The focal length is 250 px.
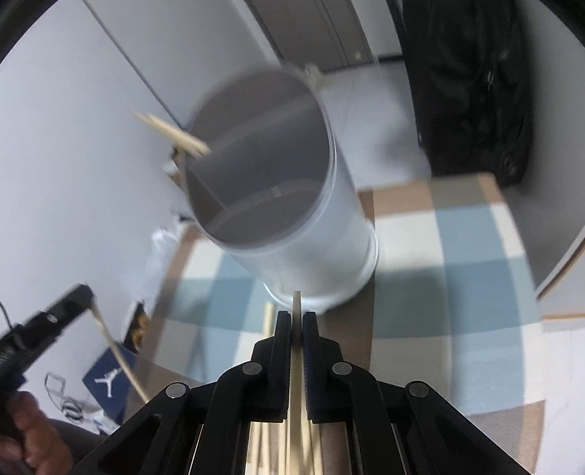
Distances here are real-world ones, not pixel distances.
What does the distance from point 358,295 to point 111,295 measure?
105.5cm

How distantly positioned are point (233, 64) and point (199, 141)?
1899 millimetres

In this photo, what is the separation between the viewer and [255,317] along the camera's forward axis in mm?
246

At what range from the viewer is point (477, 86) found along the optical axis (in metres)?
0.182

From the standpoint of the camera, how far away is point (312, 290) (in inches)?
8.04

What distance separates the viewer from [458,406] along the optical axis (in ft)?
0.385

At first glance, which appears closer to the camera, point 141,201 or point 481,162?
point 481,162

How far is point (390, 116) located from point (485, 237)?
3.863 feet

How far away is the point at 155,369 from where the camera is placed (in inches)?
9.90

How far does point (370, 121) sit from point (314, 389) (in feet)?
4.371

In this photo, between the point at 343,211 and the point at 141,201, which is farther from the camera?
the point at 141,201

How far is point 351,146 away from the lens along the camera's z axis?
3.520 feet

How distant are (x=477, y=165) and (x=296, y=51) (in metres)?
2.344

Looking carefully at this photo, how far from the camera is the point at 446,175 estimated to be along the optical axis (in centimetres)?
32.7

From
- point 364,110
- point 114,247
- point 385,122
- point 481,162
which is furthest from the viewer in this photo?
point 364,110

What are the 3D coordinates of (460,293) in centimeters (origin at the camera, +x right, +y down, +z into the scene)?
(14.1, 4.5, 16.9)

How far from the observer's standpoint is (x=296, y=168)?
0.184m

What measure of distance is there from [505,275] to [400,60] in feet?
7.802

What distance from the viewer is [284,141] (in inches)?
6.71

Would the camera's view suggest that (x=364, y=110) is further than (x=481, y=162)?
Yes

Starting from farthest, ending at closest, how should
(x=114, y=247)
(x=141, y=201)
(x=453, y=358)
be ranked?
(x=141, y=201)
(x=114, y=247)
(x=453, y=358)

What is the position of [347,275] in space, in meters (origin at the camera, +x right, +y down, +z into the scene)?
(0.046, 0.032, 0.204)

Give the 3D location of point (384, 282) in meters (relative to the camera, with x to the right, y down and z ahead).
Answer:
(0.082, 0.040, 0.210)
